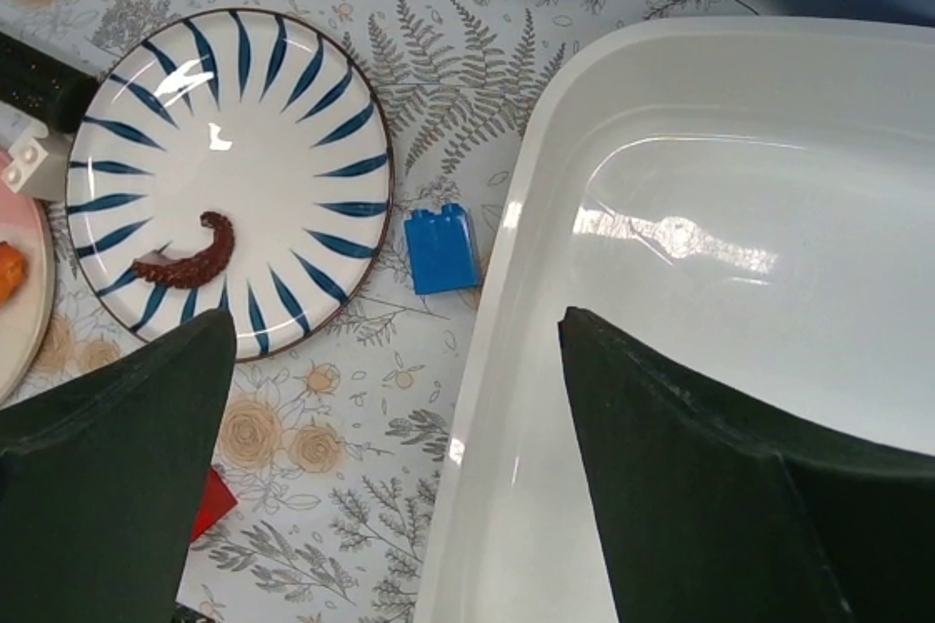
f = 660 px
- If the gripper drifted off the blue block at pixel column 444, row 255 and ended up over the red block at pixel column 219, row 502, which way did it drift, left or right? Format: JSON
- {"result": "left"}
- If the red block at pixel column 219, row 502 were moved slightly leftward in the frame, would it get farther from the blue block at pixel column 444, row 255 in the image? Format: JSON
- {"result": "yes"}
